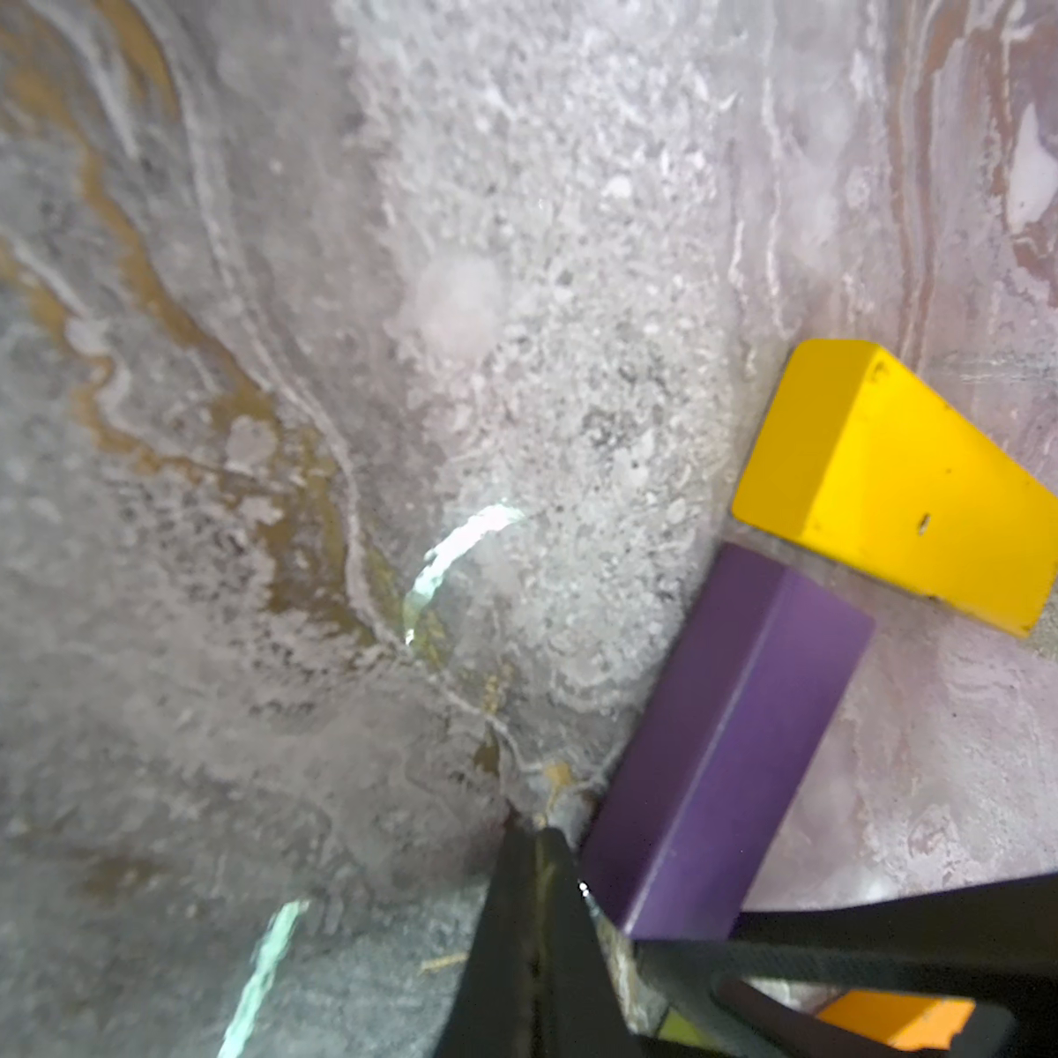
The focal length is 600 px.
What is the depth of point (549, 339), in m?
0.079
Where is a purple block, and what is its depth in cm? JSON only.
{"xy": [773, 641], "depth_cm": 9.2}
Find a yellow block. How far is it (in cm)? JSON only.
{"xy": [873, 479], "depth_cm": 9.3}
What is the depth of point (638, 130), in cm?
7.7
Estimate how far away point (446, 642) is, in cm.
8.3
